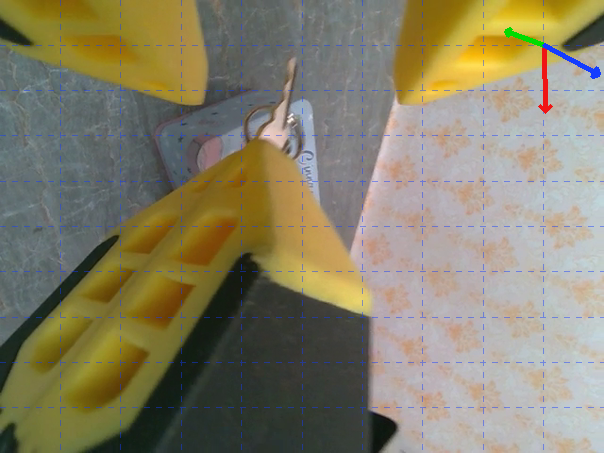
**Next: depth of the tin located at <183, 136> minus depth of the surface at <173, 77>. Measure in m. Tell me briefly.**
By about 0.227 metres.

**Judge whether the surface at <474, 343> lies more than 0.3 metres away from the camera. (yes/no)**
yes

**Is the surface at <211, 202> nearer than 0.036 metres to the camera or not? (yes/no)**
no

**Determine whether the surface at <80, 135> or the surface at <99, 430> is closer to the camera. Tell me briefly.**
The surface at <99, 430>, I think.

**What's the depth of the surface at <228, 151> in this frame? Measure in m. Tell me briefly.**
Approximately 0.299 metres.

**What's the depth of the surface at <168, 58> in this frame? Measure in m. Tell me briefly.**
I'd say 0.069 metres.

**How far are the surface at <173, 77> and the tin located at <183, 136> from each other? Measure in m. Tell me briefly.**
Somewhere around 0.243 metres.

